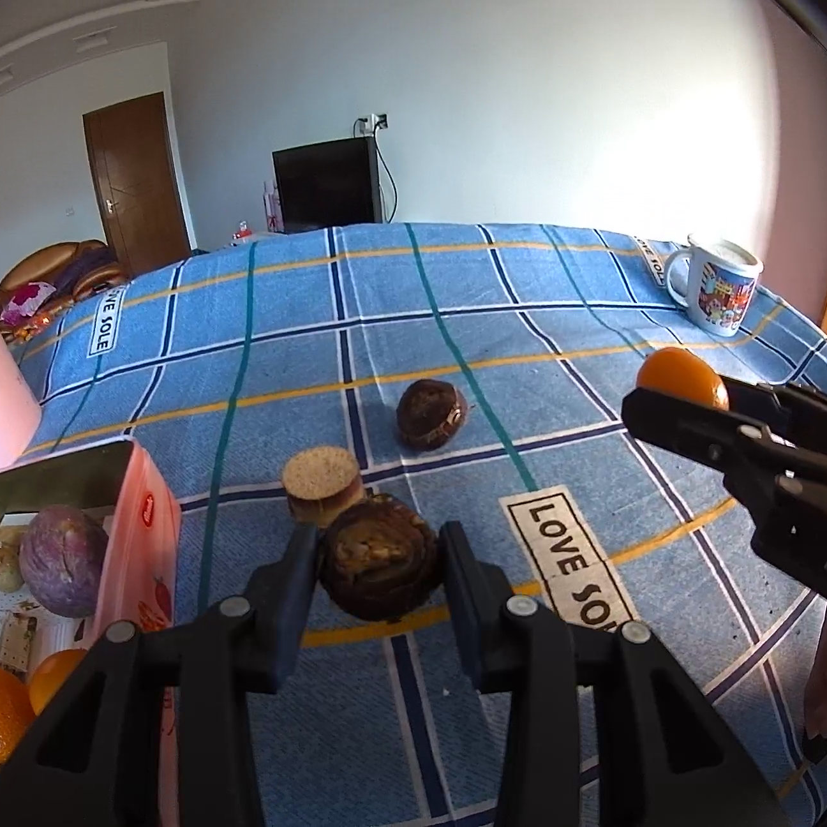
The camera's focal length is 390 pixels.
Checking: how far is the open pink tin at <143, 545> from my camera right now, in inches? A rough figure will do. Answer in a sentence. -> The open pink tin at <143, 545> has a depth from the camera of 5 inches.
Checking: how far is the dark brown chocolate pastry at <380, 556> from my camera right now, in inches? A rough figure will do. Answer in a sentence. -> The dark brown chocolate pastry at <380, 556> has a depth from the camera of 4 inches.
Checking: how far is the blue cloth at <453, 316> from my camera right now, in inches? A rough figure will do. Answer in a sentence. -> The blue cloth at <453, 316> has a depth from the camera of 12 inches.
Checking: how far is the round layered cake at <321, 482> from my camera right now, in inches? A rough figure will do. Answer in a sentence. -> The round layered cake at <321, 482> has a depth from the camera of 6 inches.
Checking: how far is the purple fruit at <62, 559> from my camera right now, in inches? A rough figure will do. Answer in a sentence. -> The purple fruit at <62, 559> has a depth from the camera of 4 inches.
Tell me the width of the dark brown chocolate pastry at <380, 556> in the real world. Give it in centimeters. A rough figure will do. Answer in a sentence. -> The real width of the dark brown chocolate pastry at <380, 556> is roughly 4 centimeters.
